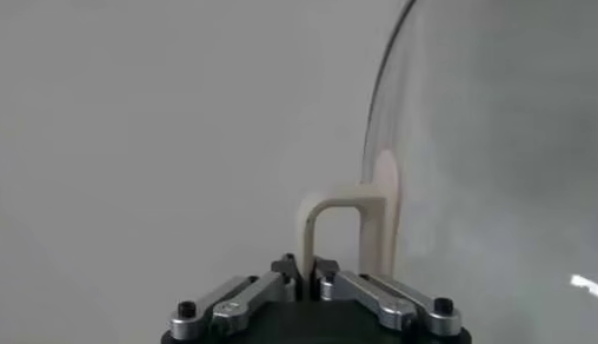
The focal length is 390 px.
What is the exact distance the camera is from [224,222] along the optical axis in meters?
0.565

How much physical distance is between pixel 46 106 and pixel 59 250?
212 mm

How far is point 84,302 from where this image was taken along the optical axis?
583mm

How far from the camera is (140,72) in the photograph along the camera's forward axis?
501 mm

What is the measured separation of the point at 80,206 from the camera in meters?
0.543

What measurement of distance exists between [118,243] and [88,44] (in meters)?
0.281

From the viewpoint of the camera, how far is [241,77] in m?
0.513

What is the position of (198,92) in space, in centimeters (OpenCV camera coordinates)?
(-13.6, -10.6, 51.4)

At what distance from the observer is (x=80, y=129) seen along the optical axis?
1.686 feet

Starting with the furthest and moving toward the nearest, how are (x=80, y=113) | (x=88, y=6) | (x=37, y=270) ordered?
(x=37, y=270) > (x=80, y=113) > (x=88, y=6)

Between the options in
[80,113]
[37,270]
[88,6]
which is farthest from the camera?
[37,270]

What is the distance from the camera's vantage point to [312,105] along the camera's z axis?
1.741 ft

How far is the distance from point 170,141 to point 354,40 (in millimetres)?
285

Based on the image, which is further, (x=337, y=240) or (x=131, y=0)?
(x=337, y=240)

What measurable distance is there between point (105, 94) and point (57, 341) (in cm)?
40.7

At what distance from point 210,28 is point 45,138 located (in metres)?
0.272

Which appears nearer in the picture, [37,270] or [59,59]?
[59,59]

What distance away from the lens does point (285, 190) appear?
1.834 feet

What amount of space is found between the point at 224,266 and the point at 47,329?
0.305 m

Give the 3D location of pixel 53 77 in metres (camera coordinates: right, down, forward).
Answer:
(-0.324, -0.125, 0.494)

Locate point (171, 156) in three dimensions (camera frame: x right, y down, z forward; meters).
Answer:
(-0.179, -0.022, 0.533)

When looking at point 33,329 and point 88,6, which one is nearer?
point 88,6

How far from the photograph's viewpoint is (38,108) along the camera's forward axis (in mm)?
502
